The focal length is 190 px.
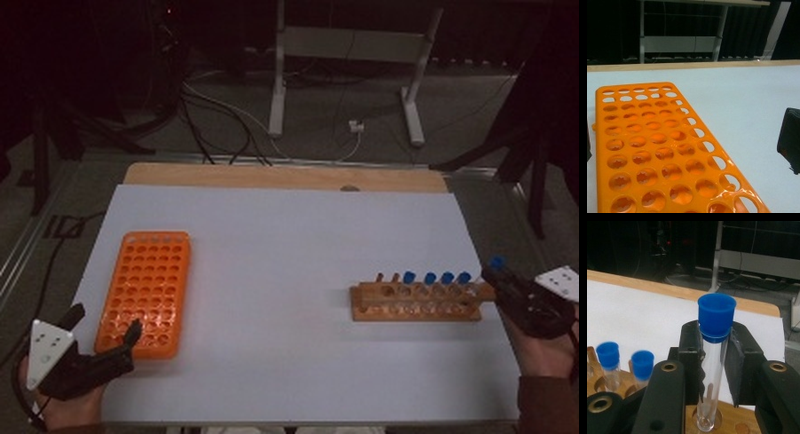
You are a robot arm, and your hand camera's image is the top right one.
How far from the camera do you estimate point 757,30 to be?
2587 mm

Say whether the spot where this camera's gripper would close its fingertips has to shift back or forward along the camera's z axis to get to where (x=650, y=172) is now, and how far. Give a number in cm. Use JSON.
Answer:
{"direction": "forward", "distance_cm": 5.4}

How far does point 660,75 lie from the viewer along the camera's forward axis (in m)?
0.454

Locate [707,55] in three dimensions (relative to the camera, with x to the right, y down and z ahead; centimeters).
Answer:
(16.1, -63.2, 244.3)

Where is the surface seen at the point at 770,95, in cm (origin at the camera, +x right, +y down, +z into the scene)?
(16.4, -2.4, 44.6)

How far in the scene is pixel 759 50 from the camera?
2.774m

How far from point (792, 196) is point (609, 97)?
0.256 meters

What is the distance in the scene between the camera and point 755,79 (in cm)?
51.1

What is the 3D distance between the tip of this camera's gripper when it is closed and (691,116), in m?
0.135

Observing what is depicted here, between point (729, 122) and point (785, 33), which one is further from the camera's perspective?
point (785, 33)

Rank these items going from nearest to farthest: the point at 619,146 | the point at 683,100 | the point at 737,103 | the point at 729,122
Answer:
the point at 619,146, the point at 683,100, the point at 729,122, the point at 737,103

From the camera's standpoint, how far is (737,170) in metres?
0.186

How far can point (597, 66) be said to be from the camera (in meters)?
0.502

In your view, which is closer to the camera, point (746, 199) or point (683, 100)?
point (746, 199)

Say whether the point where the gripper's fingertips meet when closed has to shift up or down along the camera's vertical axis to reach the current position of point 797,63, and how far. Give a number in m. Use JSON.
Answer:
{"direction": "up", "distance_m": 0.161}

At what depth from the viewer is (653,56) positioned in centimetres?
224.6

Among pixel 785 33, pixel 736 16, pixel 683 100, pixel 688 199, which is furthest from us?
pixel 736 16

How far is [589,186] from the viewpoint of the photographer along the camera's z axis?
193mm

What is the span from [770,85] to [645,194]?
425 millimetres

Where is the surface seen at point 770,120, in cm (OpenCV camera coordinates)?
(13.4, 2.4, 36.1)

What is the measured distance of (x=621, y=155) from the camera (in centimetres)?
17.5

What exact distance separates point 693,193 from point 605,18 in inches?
69.36

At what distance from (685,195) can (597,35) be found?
1899 mm

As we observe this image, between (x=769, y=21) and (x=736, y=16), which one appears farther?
(x=769, y=21)

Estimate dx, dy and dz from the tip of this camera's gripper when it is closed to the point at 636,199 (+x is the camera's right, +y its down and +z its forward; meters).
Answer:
(-0.036, 0.064, 0.027)

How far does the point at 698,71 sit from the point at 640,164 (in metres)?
0.371

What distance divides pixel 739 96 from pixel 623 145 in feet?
0.955
